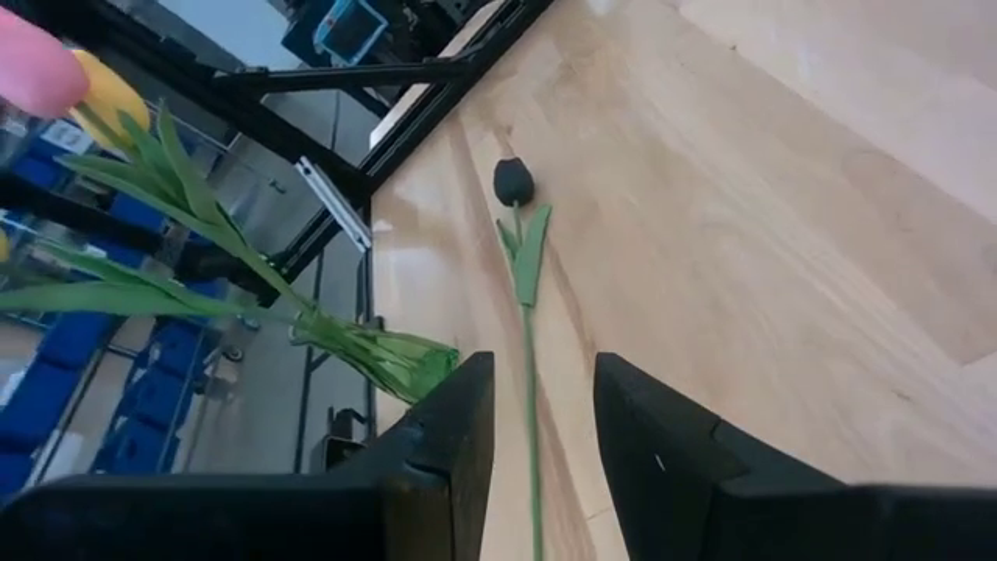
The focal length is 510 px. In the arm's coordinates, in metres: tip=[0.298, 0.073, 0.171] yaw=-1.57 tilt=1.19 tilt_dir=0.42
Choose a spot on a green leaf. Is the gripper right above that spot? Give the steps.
Green leaf: at (531, 251)
Spot straight below the gripper: (835, 512)
Offset right in the image ≈ -0.145 m
Offset up in the image ≈ 0.221 m
Image right, in the arm's axes = (cos(yaw), sin(yaw)) = (cos(-1.57), sin(-1.57)) = (0.001, -1.000)
Image up, in the arm's axes = (-sin(yaw), cos(yaw)) = (1.000, 0.001)
Move = offset right × image right + offset up × image up = -0.145 × (0.001, -1.000) + 0.221 × (1.000, 0.001) = (0.221, 0.145) m
Target = tip + move = (0.298, 0.073) + (0.221, 0.145) = (0.519, 0.218) m
Length of the move = √(0.221² + 0.145²) = 0.264 m
Lined up (within 0.02 m)? 0.264 ≥ 0.02, so no
